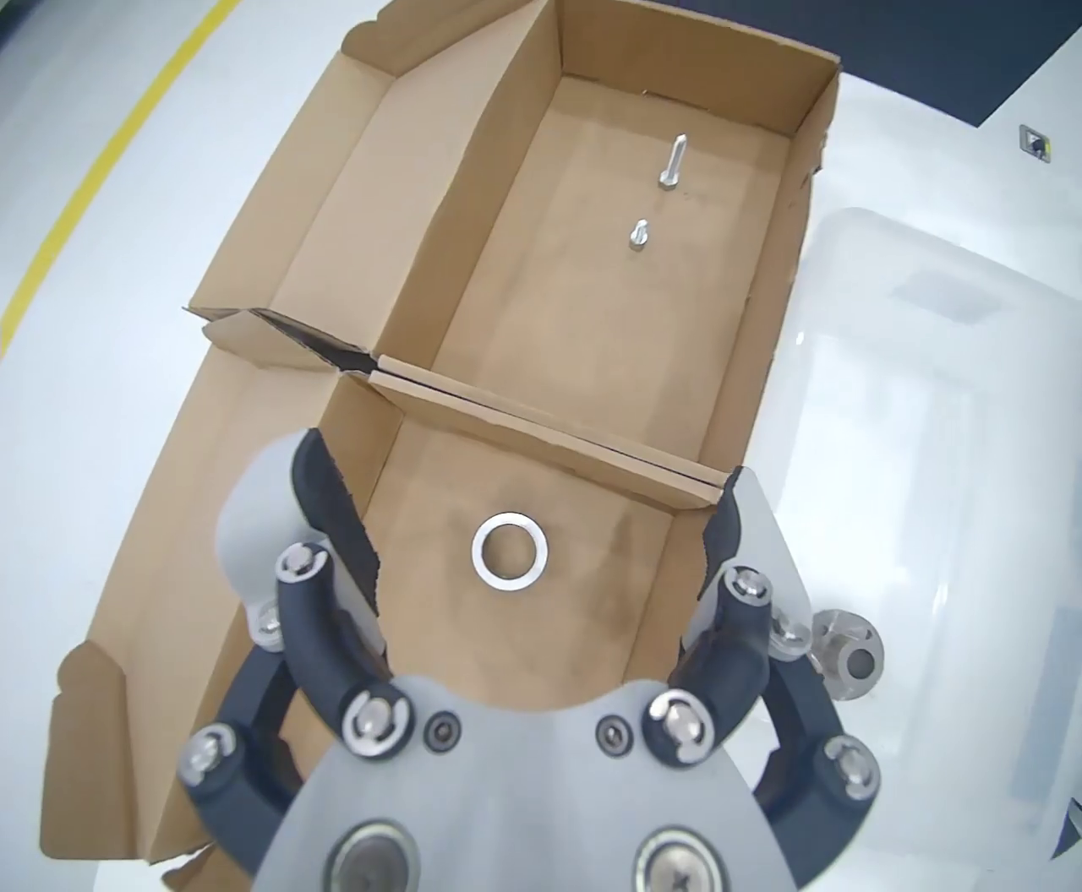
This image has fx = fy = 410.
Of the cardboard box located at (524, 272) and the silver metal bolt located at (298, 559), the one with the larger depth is the cardboard box.
